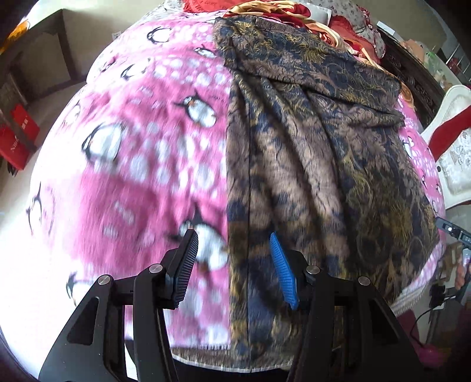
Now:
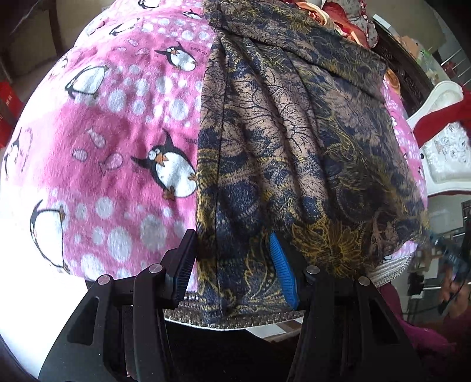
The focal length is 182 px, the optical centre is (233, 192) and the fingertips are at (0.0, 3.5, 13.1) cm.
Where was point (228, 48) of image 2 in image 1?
[247, 96]
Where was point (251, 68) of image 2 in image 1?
[273, 118]
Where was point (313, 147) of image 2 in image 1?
[337, 204]
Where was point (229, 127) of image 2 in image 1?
[257, 195]
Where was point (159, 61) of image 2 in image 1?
[178, 116]
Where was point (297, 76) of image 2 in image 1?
[318, 119]
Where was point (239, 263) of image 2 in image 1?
[267, 323]
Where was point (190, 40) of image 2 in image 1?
[207, 86]
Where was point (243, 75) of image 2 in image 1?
[266, 130]
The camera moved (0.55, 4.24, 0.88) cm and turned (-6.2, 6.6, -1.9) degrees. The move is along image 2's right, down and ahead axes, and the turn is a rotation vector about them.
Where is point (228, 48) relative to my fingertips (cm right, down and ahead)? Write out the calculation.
Match in image 1: (247, 96)
Lens distortion: too large to triangulate
Estimated depth ≈ 16.7 cm
Right of the camera ≈ -0.6 cm
Down from the camera ≈ -17.3 cm
From the fingertips = (right, down, depth) − fingertips = (-0.6, -17.3, 16.7) − (0.0, 3.5, 13.1) = (-0.6, -20.8, 3.6) cm
Between the fingers? no
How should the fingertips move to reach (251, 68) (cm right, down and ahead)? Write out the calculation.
Match in image 1: (273, 118)
Lens distortion: too large to triangulate
Estimated depth ≈ 17.5 cm
Right of the camera ≈ 2.2 cm
Down from the camera ≈ -14.5 cm
From the fingertips = (right, down, depth) − fingertips = (2.2, -14.5, 17.5) − (0.0, 3.5, 13.1) = (2.2, -18.0, 4.4) cm
Between the fingers? no
